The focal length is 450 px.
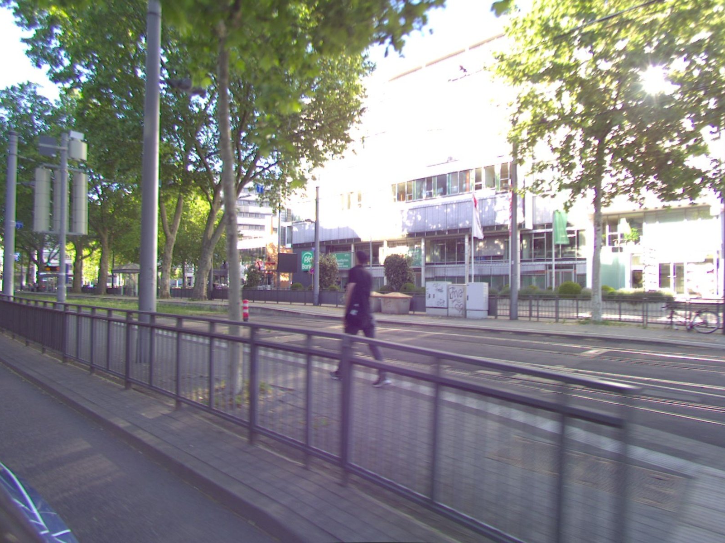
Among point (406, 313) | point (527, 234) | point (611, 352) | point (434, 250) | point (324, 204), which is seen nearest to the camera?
point (611, 352)

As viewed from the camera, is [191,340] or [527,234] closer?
[191,340]

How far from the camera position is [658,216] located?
34690 mm

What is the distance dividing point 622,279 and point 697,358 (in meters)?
31.1

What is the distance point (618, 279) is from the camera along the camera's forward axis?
36.5 meters

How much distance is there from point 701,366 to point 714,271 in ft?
101

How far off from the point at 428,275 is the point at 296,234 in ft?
73.8

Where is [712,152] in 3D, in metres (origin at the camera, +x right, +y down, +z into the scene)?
(8.86, -2.92, 11.04)

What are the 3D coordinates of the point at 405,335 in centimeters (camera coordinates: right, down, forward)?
(124, 178, 1284)

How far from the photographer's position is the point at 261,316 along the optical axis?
21152mm

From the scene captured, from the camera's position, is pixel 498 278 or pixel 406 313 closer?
pixel 406 313

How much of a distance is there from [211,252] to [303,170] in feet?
89.9

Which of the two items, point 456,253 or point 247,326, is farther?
point 456,253

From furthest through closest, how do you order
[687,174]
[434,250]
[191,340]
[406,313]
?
[434,250] → [406,313] → [687,174] → [191,340]

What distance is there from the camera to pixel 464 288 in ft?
60.7

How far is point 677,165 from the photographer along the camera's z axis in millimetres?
12538

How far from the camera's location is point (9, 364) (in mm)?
7614

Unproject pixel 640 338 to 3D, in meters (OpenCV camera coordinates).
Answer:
(7.29, 1.71, 11.51)

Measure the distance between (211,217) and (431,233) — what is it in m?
24.4

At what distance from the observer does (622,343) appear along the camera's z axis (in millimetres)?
11100

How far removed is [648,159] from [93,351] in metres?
15.4

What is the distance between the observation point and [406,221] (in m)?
50.0

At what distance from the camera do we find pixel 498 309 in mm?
17919
